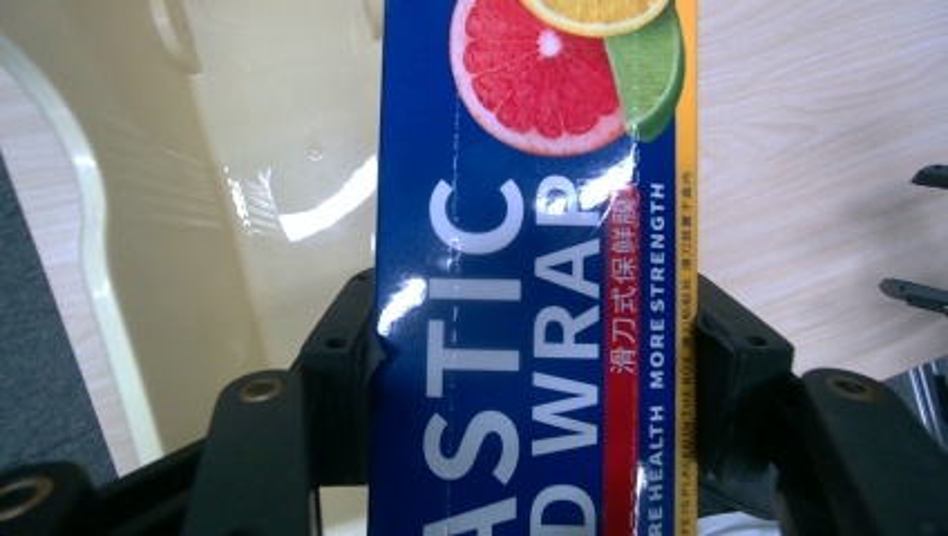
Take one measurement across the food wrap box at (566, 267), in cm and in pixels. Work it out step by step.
Actual size ≈ 5.2 cm
Edges: (376, 267), (694, 267)
Apparent size = 694 − 376 = 318 px
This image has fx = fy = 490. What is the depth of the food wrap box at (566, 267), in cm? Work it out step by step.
Distance from the camera = focal length × actual size ÷ apparent size = 490 × 5.2 ÷ 318 = 8.0 cm
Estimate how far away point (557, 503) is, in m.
0.075
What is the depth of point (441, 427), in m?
0.076
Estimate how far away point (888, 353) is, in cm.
44.5
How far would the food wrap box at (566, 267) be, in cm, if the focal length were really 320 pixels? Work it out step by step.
Distance from the camera = focal length × actual size ÷ apparent size = 320 × 5.2 ÷ 318 = 5.2 cm
